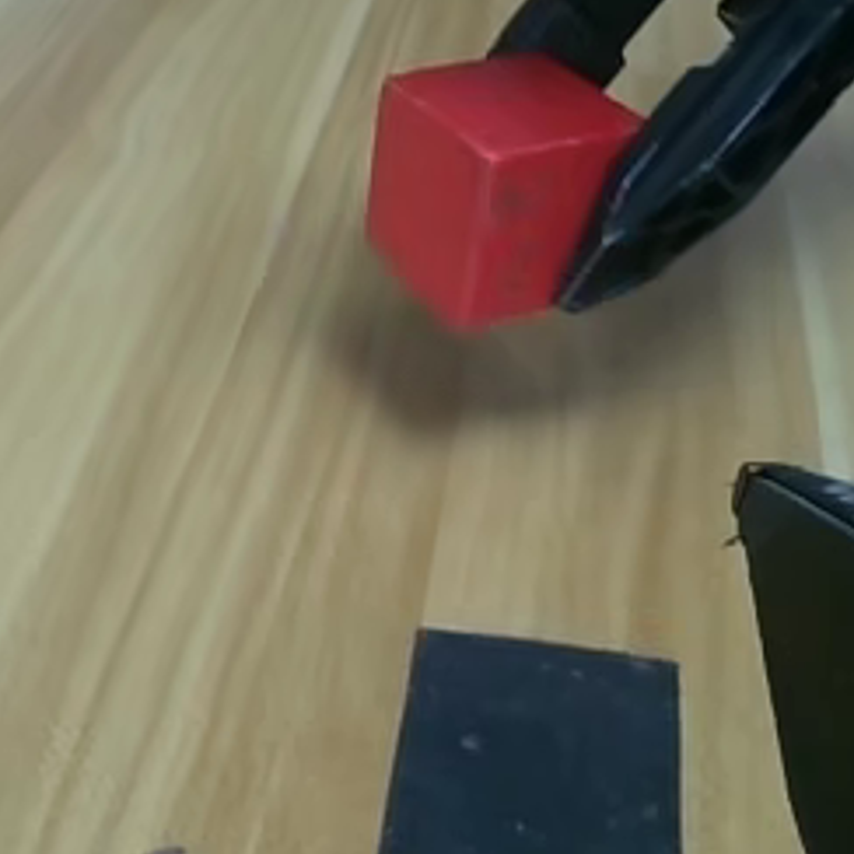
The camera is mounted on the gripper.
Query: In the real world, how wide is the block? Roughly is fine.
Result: 0.05 m.
